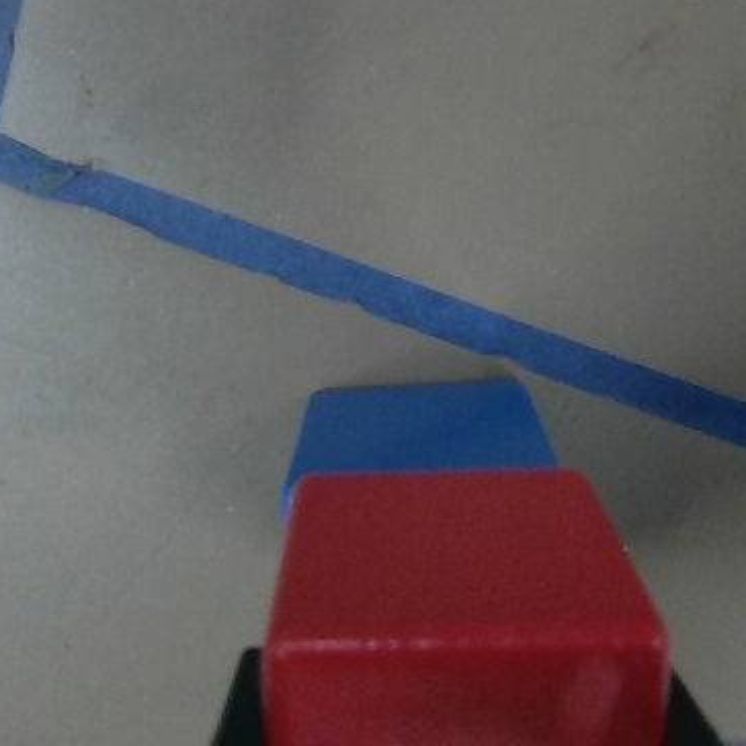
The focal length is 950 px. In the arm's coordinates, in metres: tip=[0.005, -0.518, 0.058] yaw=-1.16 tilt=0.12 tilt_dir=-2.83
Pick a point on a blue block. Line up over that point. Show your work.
Blue block: at (429, 425)
Going straight down, the gripper lands at: (431, 536)
Error right in the image ≈ -0.001 m
Error up in the image ≈ 0.035 m
Image right, in the arm's axes = (cos(yaw), sin(yaw)) = (cos(-1.16), sin(-1.16)) = (0.399, -0.917)
Image up, in the arm's axes = (-sin(yaw), cos(yaw)) = (0.917, 0.399)
Move = error right × image right + error up × image up = -0.001 × (0.399, -0.917) + 0.035 × (0.917, 0.399) = (0.032, 0.015) m
New position = tip + move = (0.005, -0.518) + (0.032, 0.015) = (0.037, -0.503) m
Distance to move = √(0.032² + 0.015²) = 0.035 m
Already lined up (within 0.02 m)? 0.035 ≥ 0.02, so no
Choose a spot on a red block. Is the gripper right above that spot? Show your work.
Red block: at (466, 660)
Going straight down, the gripper lands at: (431, 536)
Error right in the image ≈ 0.000 m
Error up in the image ≈ 0.030 m (measured parallel to the ground, though from here the point appears below the landing spot)
Image right, in the arm's axes = (cos(yaw), sin(yaw)) = (cos(-1.16), sin(-1.16)) = (0.399, -0.917)
Image up, in the arm's axes = (-sin(yaw), cos(yaw)) = (0.917, 0.399)
Move = error right × image right + error up × image up = 0.000 × (0.399, -0.917) + 0.030 × (0.917, 0.399) = (0.028, 0.012) m
New position = tip + move = (0.005, -0.518) + (0.028, 0.012) = (0.033, -0.506) m
Distance to move = √(0.028² + 0.012²) = 0.030 m
Lined up (within 0.02 m)? 0.030 ≥ 0.02, so no
